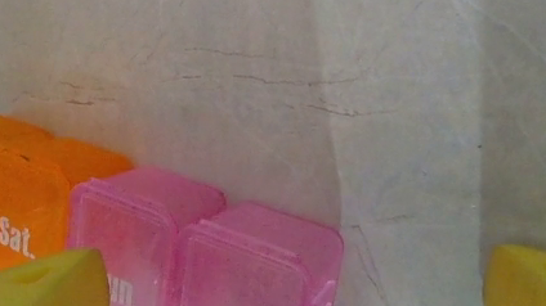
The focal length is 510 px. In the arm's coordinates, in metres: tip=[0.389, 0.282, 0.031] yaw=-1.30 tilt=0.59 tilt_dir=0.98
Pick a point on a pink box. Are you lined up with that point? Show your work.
Pink box: pixel (258, 268)
Where the gripper would land: (293, 274)
Gap right in the image ≈ -0.004 m
Gap up in the image ≈ 0.002 m
Image right, in the arm's axes = (cos(yaw), sin(yaw)) = (cos(-1.30), sin(-1.30)) = (0.267, -0.964)
Image up, in the arm's axes = (-sin(yaw), cos(yaw)) = (0.964, 0.267)
Move = gap right · image right + gap up · image up = -0.004 · (0.267, -0.964) + 0.002 · (0.964, 0.267) = (0.001, 0.004) m
Target = tip + move = (0.389, 0.282) + (0.001, 0.004) = (0.390, 0.286) m
Distance to move = √(0.001² + 0.004²) = 0.004 m
Lined up (within 0.02 m)? 0.004 < 0.02, so yes
